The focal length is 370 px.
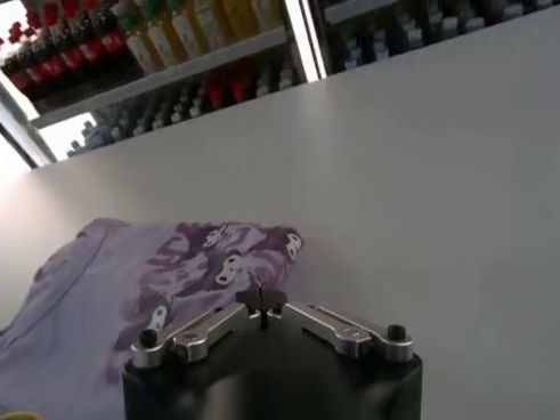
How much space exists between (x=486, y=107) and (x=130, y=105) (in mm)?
1259

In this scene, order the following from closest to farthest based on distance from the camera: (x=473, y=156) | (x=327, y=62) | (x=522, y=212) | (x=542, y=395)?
(x=542, y=395), (x=522, y=212), (x=473, y=156), (x=327, y=62)

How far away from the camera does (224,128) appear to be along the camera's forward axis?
49.8 cm

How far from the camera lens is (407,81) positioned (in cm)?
43.2

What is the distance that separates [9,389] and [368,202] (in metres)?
0.320

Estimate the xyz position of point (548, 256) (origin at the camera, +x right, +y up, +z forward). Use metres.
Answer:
(0.164, -0.028, 0.241)

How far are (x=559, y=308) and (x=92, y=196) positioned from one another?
0.493 metres

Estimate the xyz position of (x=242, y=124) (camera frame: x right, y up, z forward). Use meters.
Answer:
(-0.050, 0.111, 0.488)

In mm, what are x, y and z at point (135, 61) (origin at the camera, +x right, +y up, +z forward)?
(-425, 436, 1062)

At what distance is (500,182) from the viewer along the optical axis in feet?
0.960

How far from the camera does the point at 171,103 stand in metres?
1.254

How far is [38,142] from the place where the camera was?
2000mm

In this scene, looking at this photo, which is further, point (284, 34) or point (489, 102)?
point (284, 34)

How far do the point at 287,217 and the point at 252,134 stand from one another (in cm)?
16.8

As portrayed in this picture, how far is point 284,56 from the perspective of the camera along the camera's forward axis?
118.4 centimetres

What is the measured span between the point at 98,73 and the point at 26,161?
0.401m

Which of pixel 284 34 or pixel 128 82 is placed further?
pixel 128 82

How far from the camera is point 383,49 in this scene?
1016 mm

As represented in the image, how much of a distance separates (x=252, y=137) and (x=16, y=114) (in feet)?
6.716

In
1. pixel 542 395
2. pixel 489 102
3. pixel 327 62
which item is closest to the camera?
pixel 542 395

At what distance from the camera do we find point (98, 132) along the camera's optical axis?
1.309 meters

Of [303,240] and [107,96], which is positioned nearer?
[303,240]

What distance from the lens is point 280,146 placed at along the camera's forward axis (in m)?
0.422
